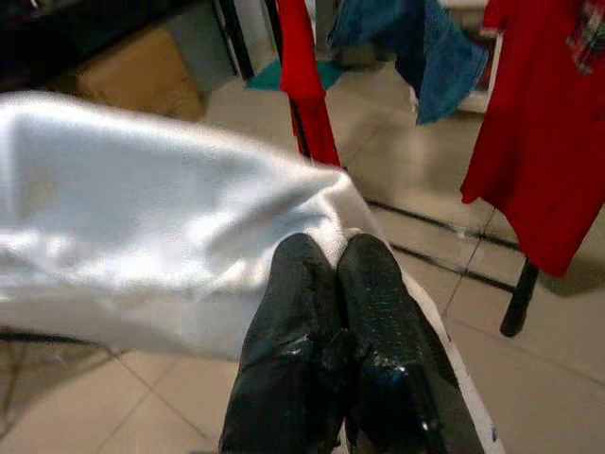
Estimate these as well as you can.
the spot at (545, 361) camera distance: 32.5 in
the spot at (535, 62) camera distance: 25.2 in
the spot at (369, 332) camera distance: 2.4 in
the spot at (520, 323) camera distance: 34.2 in
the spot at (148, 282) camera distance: 4.5 in
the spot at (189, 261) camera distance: 4.3 in
